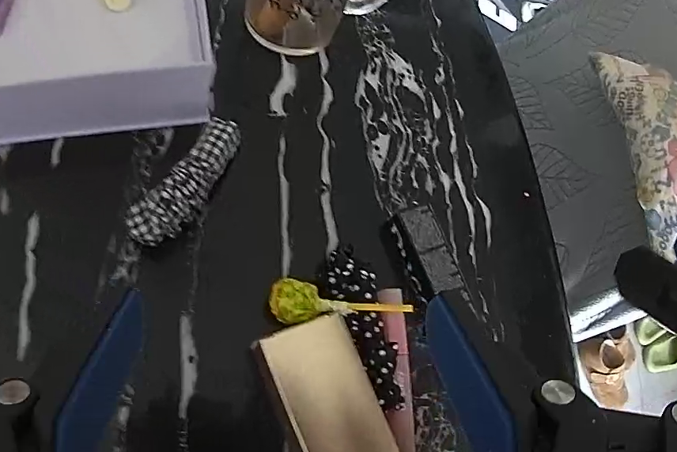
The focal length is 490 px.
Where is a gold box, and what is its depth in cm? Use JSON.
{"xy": [333, 412], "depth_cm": 21.4}
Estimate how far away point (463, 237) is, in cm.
32.0
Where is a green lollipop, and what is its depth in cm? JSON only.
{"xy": [295, 300], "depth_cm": 25.4}
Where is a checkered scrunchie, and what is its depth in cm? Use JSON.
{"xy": [186, 191], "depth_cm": 26.8}
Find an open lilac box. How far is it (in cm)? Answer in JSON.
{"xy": [43, 96], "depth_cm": 26.4}
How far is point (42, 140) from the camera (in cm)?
29.9
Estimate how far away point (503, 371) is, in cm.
7.9
